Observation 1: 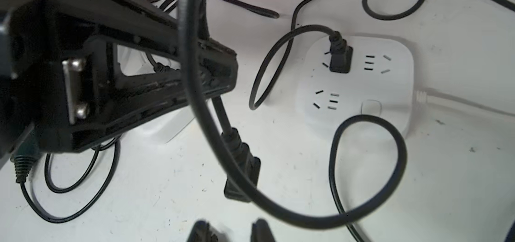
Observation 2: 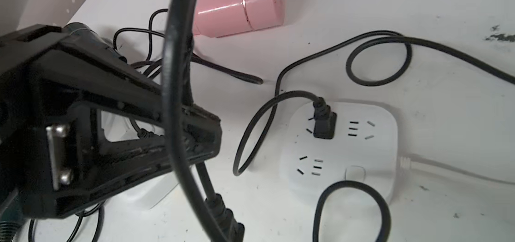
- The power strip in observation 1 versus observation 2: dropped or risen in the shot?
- risen
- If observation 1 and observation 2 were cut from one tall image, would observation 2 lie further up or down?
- up
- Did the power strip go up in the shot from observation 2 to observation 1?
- yes
